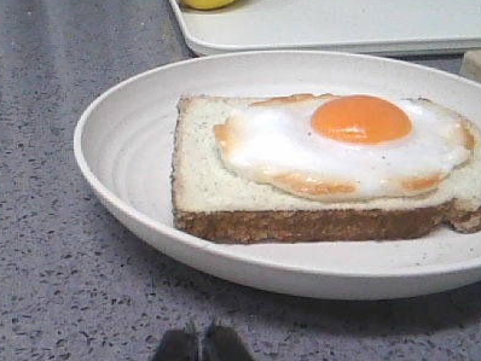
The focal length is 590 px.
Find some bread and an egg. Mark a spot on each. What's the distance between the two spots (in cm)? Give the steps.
Bread: at (218, 207), depth: about 21.8 cm
Egg: at (325, 147), depth: about 23.8 cm
Offset across the image: about 5.0 cm
Depth offset = 23.8 - 21.8 = 2.0 cm
Distance = sqrt(offset across the image^2 + depth offset^2) = sqrt(5.0^2 + 2.0^2) = 5.4 cm
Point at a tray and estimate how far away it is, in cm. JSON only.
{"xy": [355, 9], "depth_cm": 50.8}
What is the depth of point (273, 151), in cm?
23.6
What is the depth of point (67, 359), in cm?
17.7
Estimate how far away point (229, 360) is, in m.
0.10
